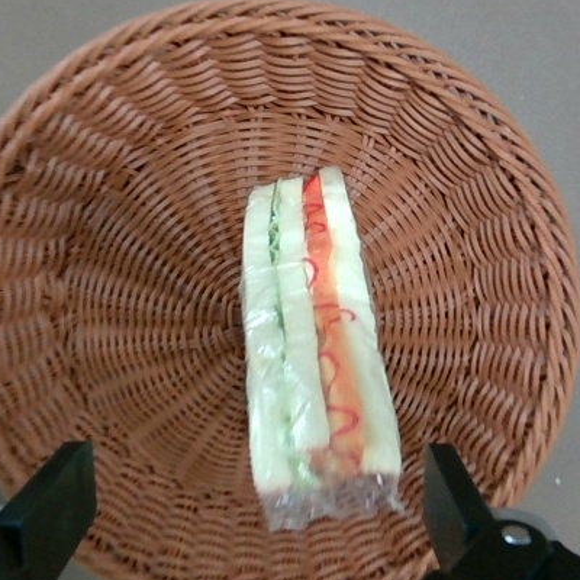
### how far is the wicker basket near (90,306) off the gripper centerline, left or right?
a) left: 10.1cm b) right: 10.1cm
a)

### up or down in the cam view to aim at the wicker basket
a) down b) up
b)

